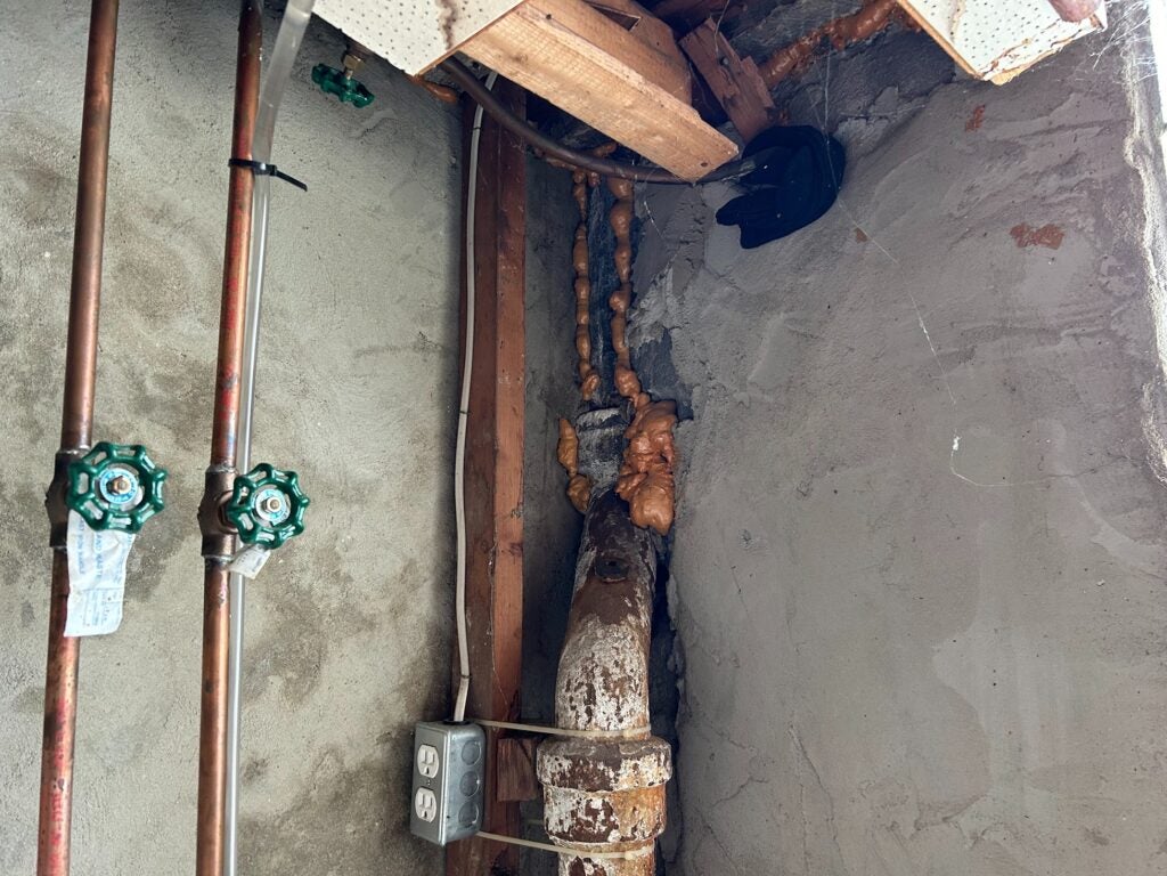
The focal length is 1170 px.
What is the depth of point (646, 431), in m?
1.212
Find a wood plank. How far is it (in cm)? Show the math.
Location: (731, 80)
Endpoints: (695, 29), (765, 129)
Apparent size = √((765 - 695)² + (129 - 29)²) = 122 px
Physical size ≈ 12.1 cm
Depth = focal length · physical size / apparent size = 1170 · 12.1 / 122 = 116.0 cm
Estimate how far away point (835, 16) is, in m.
1.121
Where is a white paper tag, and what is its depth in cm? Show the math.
Location: (95, 577)
Endpoints: (94, 634), (97, 530)
Apparent size = √((97 - 94)² + (634 - 530)²) = 104 px
Physical size ≈ 7.2 cm
Depth = focal length · physical size / apparent size = 1170 · 7.2 / 104 = 81.0 cm
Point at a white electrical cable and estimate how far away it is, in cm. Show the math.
Location: (464, 421)
Endpoints: (458, 720), (491, 70)
Apparent size = √((491 - 458)² + (720 - 70)²) = 651 px
Physical size ≈ 65.2 cm
Depth = focal length · physical size / apparent size = 1170 · 65.2 / 651 = 117.2 cm
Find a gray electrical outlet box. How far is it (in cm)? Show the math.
Location: (447, 781)
Endpoints: (442, 844), (450, 723)
Apparent size = √((450 - 442)² + (844 - 723)²) = 121 px
Physical size ≈ 11.2 cm
Depth = focal length · physical size / apparent size = 1170 · 11.2 / 121 = 108.3 cm
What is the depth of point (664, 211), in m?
1.276
